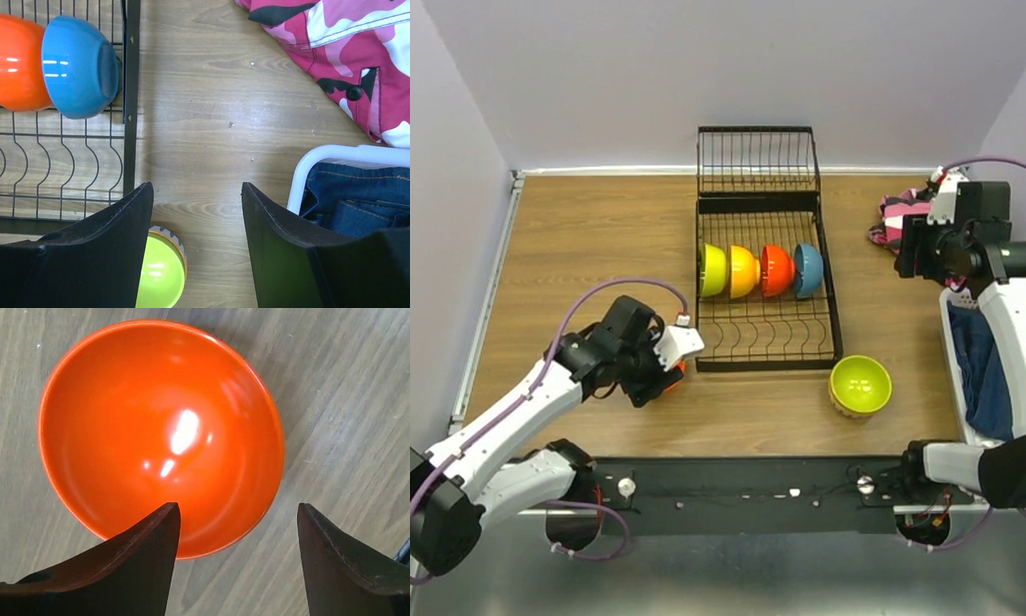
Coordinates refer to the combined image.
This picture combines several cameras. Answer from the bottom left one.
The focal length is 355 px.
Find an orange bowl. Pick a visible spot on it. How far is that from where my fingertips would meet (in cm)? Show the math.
Where the fingertips would meet: at (237, 510), depth ≈ 14.9 cm
Orange bowl: at (160, 434), depth ≈ 19.8 cm
Forward = object depth − fingertip depth = 19.8 − 14.9 = 4.9 cm
Right of the fingertips ≈ -4.5 cm
Down from the fingertips ≈ -3.6 cm
Total distance = √(forward² + right² + down²) = √(4.9² + (-4.5)² + (-3.6)²) = 7.6 cm
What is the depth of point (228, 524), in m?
0.180
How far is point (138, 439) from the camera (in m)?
0.195
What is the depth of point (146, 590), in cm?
10.2
